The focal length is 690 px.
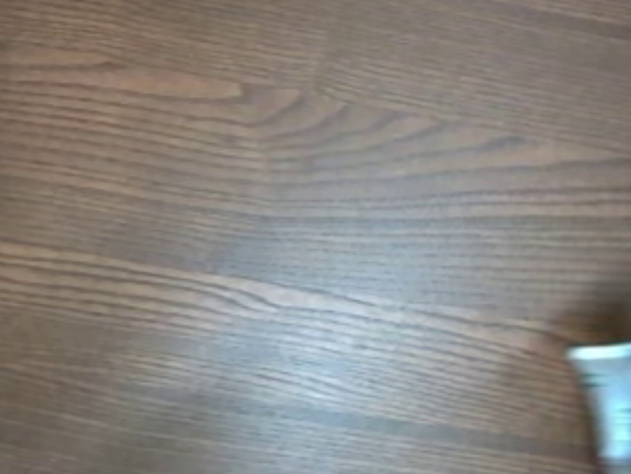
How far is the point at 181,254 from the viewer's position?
0.42 metres

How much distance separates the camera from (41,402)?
15.15 inches

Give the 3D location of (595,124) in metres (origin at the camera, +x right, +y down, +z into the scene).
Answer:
(0.185, -0.074, 0.481)

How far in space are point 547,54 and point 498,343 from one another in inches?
7.81

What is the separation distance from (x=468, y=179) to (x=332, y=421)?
0.18 m

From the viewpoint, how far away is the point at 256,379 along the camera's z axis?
16.08 inches

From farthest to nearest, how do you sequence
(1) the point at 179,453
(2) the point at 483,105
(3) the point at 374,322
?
1. (2) the point at 483,105
2. (3) the point at 374,322
3. (1) the point at 179,453

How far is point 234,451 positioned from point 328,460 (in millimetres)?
56

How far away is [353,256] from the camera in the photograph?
0.43 meters

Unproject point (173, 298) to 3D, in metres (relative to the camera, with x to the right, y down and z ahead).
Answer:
(-0.086, 0.037, 0.409)

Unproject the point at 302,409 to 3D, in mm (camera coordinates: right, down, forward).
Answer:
(-8, 104, 409)

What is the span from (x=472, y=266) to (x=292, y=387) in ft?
0.45

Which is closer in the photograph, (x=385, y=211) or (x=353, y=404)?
(x=353, y=404)

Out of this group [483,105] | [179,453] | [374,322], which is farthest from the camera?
[483,105]

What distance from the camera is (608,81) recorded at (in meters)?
0.49

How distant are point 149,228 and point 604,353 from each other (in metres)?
0.30

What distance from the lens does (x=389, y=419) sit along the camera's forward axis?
417 mm

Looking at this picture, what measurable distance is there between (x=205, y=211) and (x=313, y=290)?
0.269ft

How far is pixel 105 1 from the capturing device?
17.35 inches

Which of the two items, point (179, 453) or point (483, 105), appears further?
point (483, 105)

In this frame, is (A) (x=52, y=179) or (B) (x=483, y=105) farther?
(B) (x=483, y=105)

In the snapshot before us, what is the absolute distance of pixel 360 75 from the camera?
45.9 cm

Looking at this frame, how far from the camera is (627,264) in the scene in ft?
1.52
